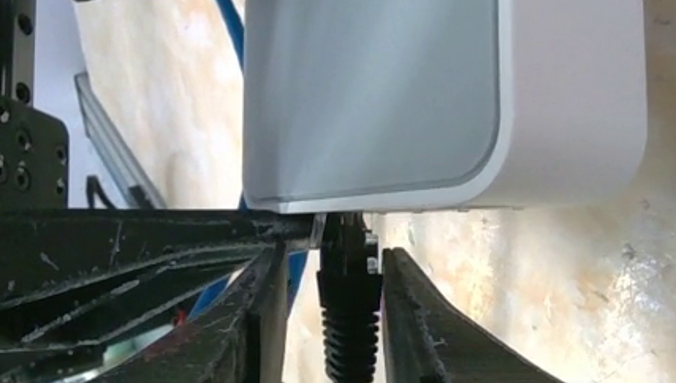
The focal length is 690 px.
- lens-to-spot at <540, 45> distance (inches): 3.1
- distance camera to the spot at <646, 8> (inches): 4.6
- depth of the spot at <608, 252> (inches): 5.6
- distance the spot at <540, 45> to the spot at <659, 269> (inches): 2.9
- camera proximity the spot at <339, 295> vs the spot at <436, 225>: spot at <339, 295>
